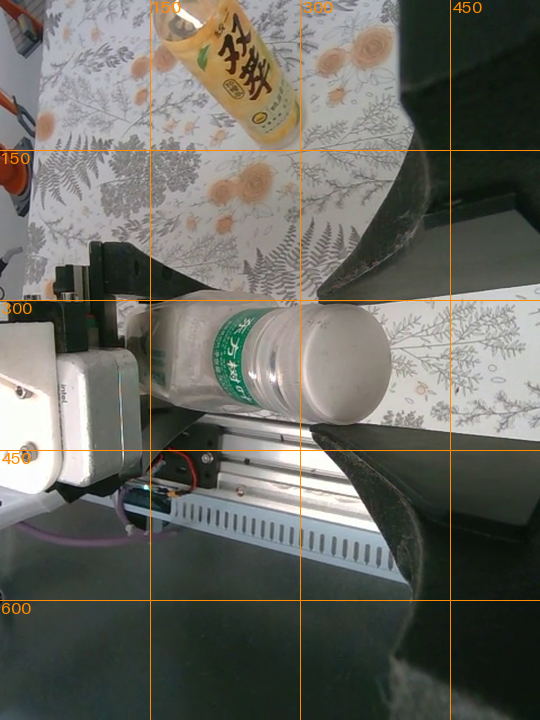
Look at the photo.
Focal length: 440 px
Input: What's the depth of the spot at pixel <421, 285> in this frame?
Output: The camera is 11.1 centimeters from the spot at pixel <421, 285>.
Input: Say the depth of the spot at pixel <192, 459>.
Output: That's 49.2 centimeters.
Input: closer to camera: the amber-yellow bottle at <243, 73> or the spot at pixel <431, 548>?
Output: the spot at pixel <431, 548>
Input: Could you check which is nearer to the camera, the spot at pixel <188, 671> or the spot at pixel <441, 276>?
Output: Going with the spot at pixel <441, 276>.
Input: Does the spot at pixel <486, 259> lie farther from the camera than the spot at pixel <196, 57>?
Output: nope
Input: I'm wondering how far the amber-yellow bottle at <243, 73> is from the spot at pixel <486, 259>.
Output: About 35.7 centimeters apart.
